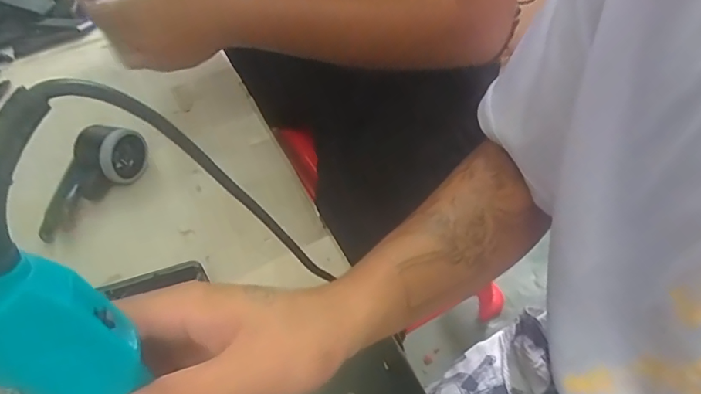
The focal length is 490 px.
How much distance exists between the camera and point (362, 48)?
1.549ft

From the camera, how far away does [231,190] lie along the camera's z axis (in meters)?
0.231

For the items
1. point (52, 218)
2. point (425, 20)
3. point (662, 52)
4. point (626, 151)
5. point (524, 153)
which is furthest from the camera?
point (52, 218)

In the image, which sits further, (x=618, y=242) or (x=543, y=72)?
(x=543, y=72)

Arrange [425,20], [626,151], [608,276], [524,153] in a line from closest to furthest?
1. [626,151]
2. [608,276]
3. [524,153]
4. [425,20]

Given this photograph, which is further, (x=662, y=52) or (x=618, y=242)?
(x=618, y=242)

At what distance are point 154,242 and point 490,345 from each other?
39.5cm

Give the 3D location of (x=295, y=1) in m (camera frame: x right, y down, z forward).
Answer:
(-0.051, -0.181, 0.456)

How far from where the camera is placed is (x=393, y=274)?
0.996 ft

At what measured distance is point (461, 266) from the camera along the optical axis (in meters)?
0.341

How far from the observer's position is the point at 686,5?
0.224 m

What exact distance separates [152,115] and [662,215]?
262 millimetres

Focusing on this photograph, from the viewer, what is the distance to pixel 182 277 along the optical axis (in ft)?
1.349

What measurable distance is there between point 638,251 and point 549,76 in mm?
125

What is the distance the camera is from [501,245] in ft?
1.206

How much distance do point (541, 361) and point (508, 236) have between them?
7.37 inches

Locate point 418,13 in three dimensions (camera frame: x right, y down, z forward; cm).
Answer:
(6.2, -16.9, 45.6)

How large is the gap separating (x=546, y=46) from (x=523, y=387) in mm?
341

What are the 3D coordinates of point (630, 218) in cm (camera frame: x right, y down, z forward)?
(16.4, 1.2, 29.0)

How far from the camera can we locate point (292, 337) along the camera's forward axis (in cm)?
23.6

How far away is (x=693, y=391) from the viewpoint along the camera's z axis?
0.940 feet

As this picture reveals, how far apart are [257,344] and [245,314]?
18 mm

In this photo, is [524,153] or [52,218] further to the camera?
[52,218]
